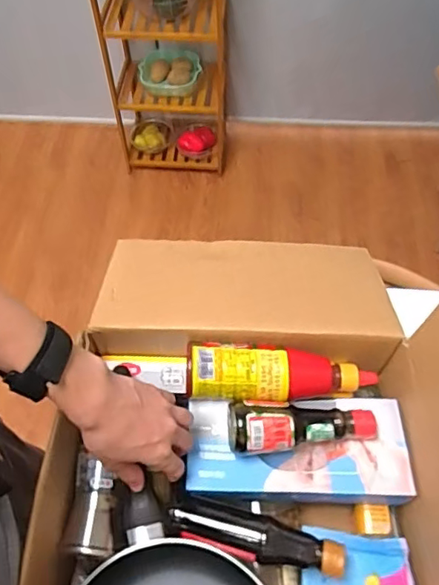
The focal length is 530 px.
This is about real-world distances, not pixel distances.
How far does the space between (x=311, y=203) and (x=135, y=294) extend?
144.1cm

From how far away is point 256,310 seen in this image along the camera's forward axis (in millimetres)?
660

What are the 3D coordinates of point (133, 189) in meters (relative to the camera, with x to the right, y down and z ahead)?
(-0.346, -0.428, 2.036)

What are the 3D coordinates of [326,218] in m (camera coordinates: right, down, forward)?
(0.396, -0.298, 1.978)

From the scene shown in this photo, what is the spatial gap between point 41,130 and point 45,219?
407 millimetres

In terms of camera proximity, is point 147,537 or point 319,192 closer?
point 147,537

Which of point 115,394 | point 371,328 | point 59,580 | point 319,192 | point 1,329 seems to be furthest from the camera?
point 319,192

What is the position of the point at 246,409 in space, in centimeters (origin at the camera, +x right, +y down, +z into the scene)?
(2.7, 12.0, 60.2)

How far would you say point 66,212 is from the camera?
6.757ft

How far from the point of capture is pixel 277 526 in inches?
23.63

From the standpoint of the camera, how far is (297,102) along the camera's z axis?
212.2cm

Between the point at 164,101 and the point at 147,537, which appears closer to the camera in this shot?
the point at 147,537

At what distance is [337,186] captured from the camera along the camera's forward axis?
2.05 meters

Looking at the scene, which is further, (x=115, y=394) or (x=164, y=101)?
(x=164, y=101)

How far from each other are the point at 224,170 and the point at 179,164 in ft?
0.60

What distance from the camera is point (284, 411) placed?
0.61 metres

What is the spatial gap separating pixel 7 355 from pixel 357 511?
0.46 metres

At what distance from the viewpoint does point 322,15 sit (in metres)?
1.89

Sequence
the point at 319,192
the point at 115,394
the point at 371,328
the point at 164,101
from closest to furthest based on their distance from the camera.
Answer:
the point at 115,394 → the point at 371,328 → the point at 164,101 → the point at 319,192

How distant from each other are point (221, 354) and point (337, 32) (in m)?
1.75

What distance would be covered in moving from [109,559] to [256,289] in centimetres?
34.1

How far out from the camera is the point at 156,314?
0.65 m

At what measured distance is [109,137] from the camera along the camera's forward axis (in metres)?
2.08
